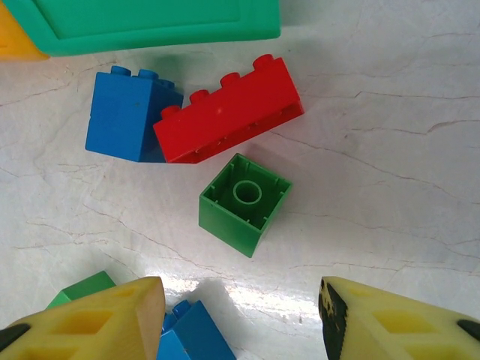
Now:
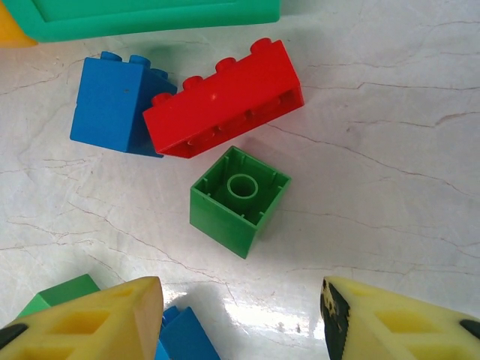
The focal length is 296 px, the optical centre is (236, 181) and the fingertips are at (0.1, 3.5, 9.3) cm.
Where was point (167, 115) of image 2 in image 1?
[176, 128]
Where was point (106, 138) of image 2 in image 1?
[119, 149]
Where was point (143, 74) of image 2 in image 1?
[152, 88]
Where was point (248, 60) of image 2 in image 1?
[251, 76]
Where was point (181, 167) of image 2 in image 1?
[188, 172]
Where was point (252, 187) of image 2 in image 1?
[256, 192]
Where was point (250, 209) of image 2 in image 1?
[254, 214]
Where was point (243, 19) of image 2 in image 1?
[245, 36]
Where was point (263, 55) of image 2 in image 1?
[265, 71]
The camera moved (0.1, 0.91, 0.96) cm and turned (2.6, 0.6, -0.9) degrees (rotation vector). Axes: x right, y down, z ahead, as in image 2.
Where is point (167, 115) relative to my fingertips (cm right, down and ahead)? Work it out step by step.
Match in image 1: (176, 128)
Lens distortion: small
Corrected for the turn = (176, 128) rotated by (-2.6, -0.6, 0.9) degrees = (174, 141)
Shift in y = 141 - 115 = 26 px
Pixels from centre = 141 - 181 = -40 px
Depth = (focal length * move down - pixels from centre * move ahead) / shift = (296 * 0.91 - (-40) * 0.96) / 26 = (269.36 - (-38.4)) / 26 = 307.76 / 26 = 11.8 cm
Right of the camera = (x - centre x) * depth / focal length = (167 - 236) * 11.8 / 296 = -2.8 cm
Down from the camera = (y - centre y) * depth / focal length = (115 - 181) * 11.8 / 296 = -2.6 cm
Offset = (right, down, depth) - fingertips = (-2.8, -2.6, 11.8) - (0.1, 3.5, 9.3) = (-2.9, -6.1, 2.5) cm
Is that point where the fingertips would close? no
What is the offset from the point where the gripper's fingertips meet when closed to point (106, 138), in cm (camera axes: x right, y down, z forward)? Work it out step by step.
Match in image 1: (119, 149)
Lens distortion: small
Corrected for the turn = (119, 149) rotated by (-2.6, -0.6, 0.9) degrees = (116, 161)
Shift in y = 161 - 138 = 23 px
Pixels from centre = 161 - 181 = -20 px
Depth = (focal length * move down - pixels from centre * move ahead) / shift = (296 * 0.91 - (-20) * 0.96) / 23 = (269.36 - (-19.2)) / 23 = 288.56 / 23 = 12.5 cm
Right of the camera = (x - centre x) * depth / focal length = (106 - 236) * 12.5 / 296 = -5.5 cm
Down from the camera = (y - centre y) * depth / focal length = (138 - 181) * 12.5 / 296 = -1.8 cm
Offset = (right, down, depth) - fingertips = (-5.5, -1.8, 12.5) - (0.1, 3.5, 9.3) = (-5.6, -5.3, 3.2) cm
Is that point where the fingertips would close? no
